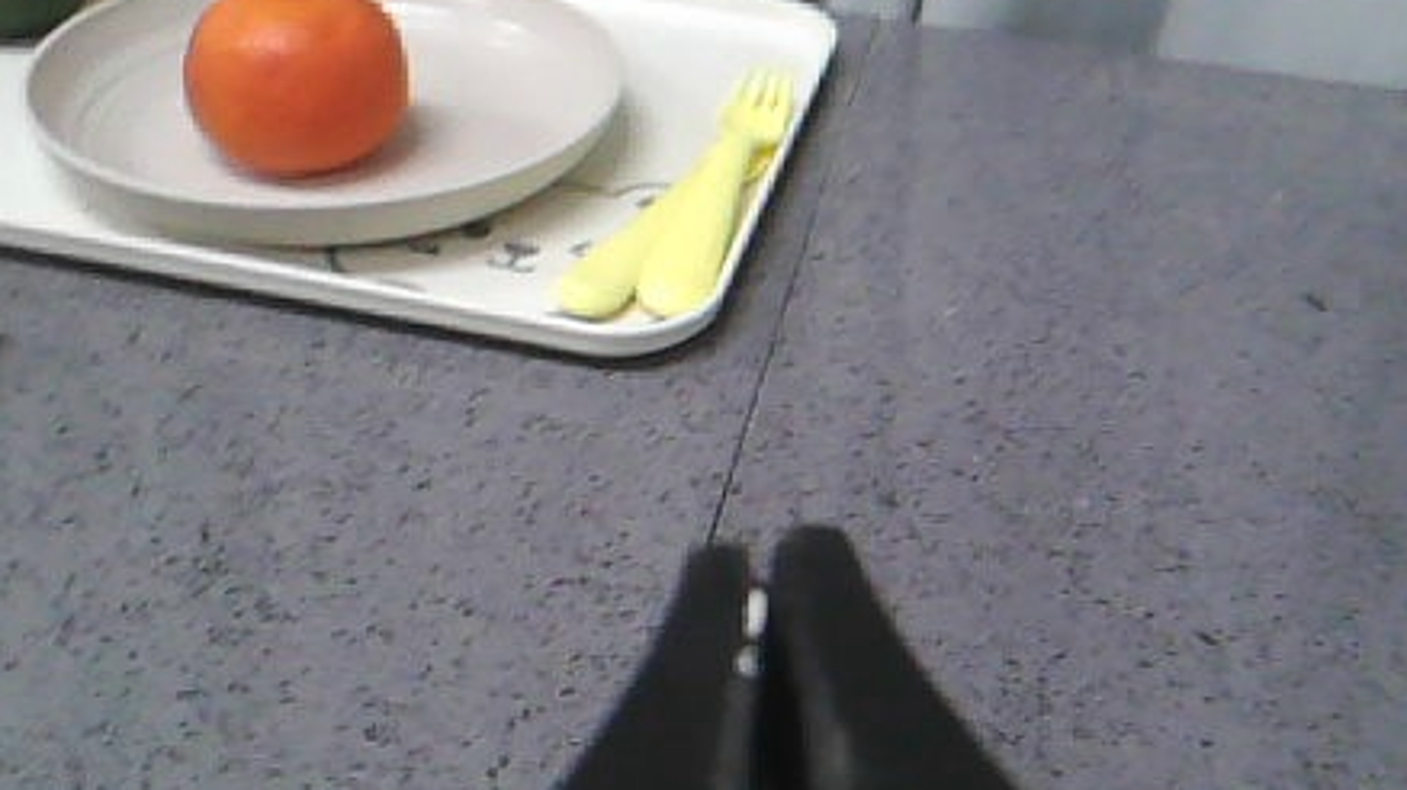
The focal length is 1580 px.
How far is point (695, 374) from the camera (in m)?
0.456
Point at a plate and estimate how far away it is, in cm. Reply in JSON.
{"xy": [515, 69], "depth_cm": 61.8}
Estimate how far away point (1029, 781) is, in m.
0.336
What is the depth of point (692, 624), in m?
0.098
